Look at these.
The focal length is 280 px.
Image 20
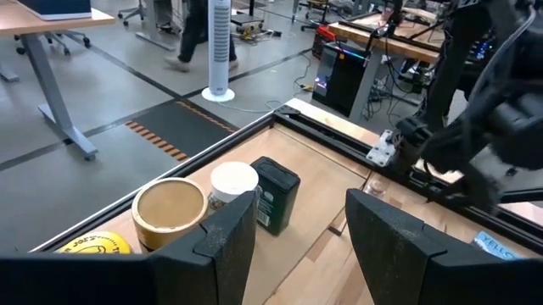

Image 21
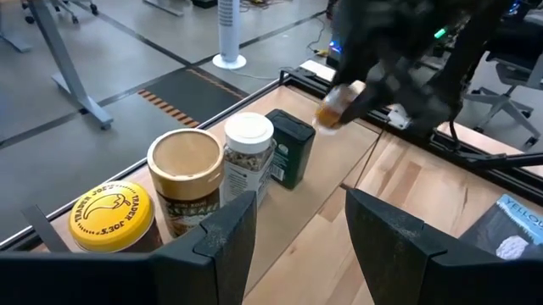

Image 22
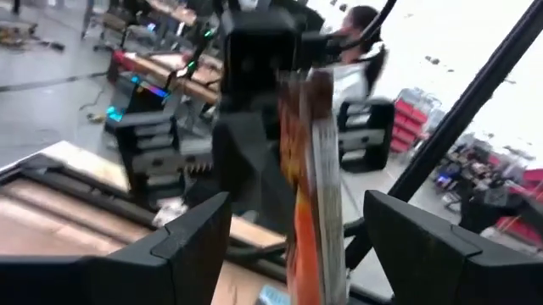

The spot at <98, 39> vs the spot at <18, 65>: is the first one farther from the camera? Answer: yes
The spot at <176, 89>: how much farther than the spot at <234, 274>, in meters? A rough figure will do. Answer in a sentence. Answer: The depth gap between the spot at <234, 274> and the farther spot at <176, 89> is 1.6 m.
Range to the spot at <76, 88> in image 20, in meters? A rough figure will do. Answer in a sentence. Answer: The spot at <76, 88> in image 20 is at a depth of 2.4 m.
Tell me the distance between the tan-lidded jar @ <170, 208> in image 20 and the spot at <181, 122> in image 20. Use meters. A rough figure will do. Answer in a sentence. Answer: A string stretched from the tan-lidded jar @ <170, 208> in image 20 to the spot at <181, 122> in image 20 would measure 2.1 m.
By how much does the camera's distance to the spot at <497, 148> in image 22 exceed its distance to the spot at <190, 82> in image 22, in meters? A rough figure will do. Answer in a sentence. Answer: Relative to the camera, the spot at <497, 148> in image 22 is deeper than the spot at <190, 82> in image 22 by 0.7 m.
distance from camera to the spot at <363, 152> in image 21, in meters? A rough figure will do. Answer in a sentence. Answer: As far as I can tell, the spot at <363, 152> in image 21 is 0.4 m from the camera.
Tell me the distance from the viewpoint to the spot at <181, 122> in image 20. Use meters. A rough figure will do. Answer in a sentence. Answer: The distance between the camera and the spot at <181, 122> in image 20 comes out to 2.2 m.
